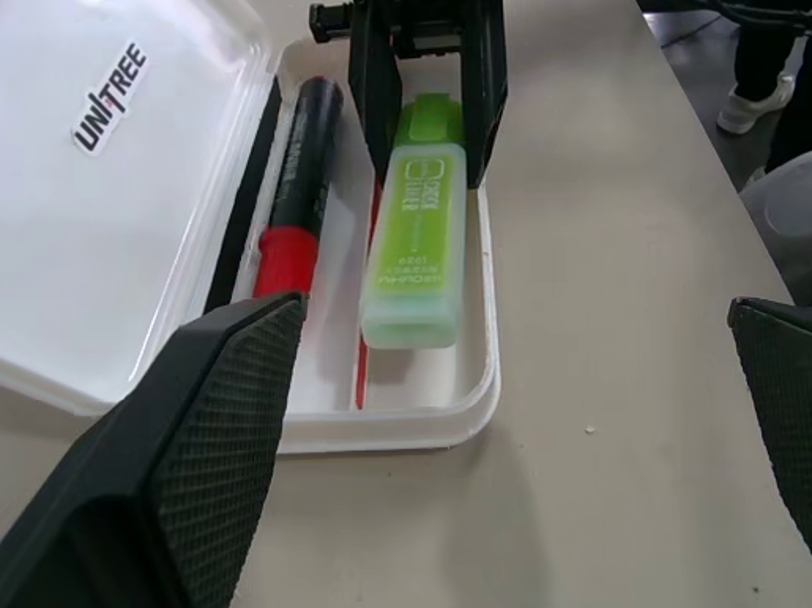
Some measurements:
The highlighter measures 1.0 in across.
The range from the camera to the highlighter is 6.9 in.
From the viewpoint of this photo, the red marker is 7.9 in away.
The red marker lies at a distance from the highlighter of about 1.9 in.
